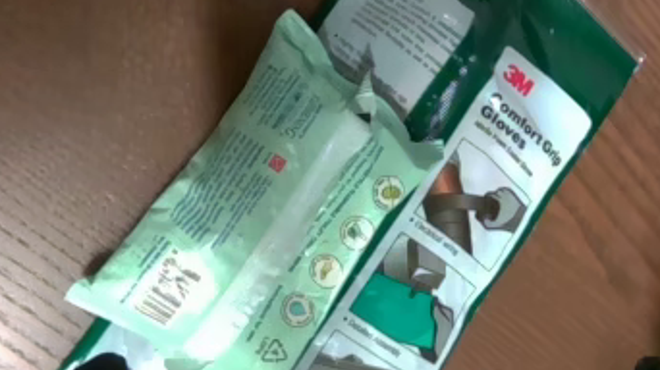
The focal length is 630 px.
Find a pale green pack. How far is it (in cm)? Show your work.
Position in the image: (220, 280)
Opposite edges: (164, 357), (371, 90)
Size in the image = √((371 − 164)² + (357 − 90)²) = 338 px
Actual size ≈ 12.2 cm
Depth = focal length × actual size ÷ size in the image = 630 × 12.2 ÷ 338 = 22.7 cm
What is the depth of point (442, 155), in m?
0.252
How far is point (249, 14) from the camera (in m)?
0.247
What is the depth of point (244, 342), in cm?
22.5
